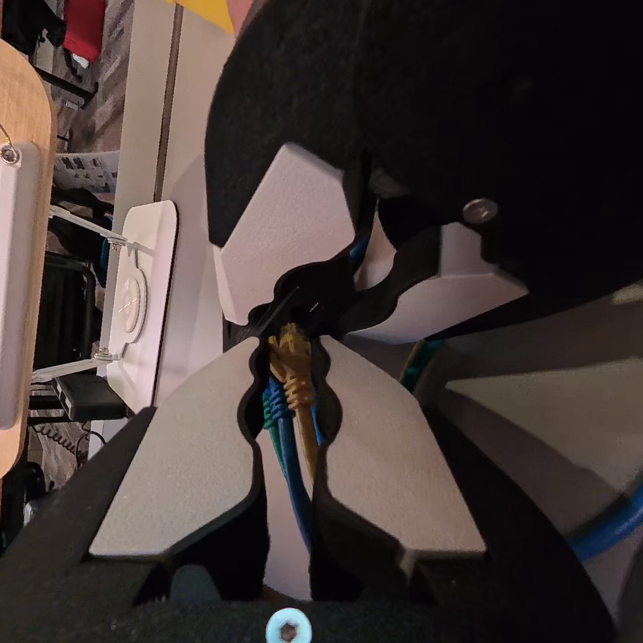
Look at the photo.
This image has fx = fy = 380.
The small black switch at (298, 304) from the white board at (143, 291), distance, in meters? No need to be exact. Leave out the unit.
0.33
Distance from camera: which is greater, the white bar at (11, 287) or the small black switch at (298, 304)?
white bar
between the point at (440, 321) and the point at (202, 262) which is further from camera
point at (202, 262)
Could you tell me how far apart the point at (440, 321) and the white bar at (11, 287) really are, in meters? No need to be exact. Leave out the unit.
0.30
